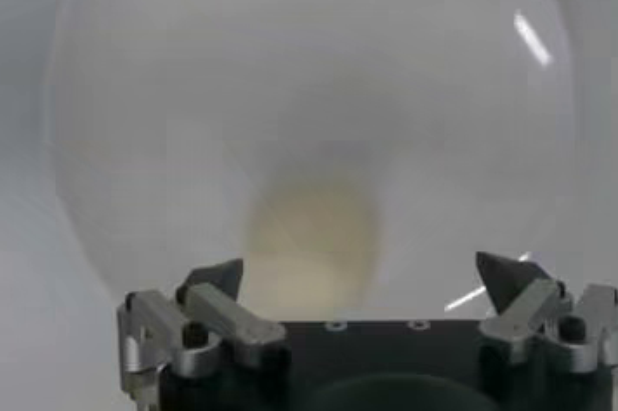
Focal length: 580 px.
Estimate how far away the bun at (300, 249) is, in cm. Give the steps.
Actual span ~ 8.5 cm
Edges: (245, 249), (379, 249)
Span in the image = 379 - 245 = 134 px
Depth = focal length * actual span / span in the image = 580 * 8.5 / 134 = 36.8 cm
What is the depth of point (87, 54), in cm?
30.6
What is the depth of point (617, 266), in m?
0.437
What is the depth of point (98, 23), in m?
0.305
